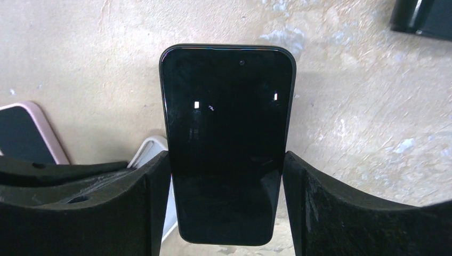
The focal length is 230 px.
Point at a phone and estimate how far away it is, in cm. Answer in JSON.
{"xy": [228, 82], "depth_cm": 12.2}
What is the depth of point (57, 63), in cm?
21.6
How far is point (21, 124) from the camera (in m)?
0.24
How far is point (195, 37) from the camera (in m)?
0.18
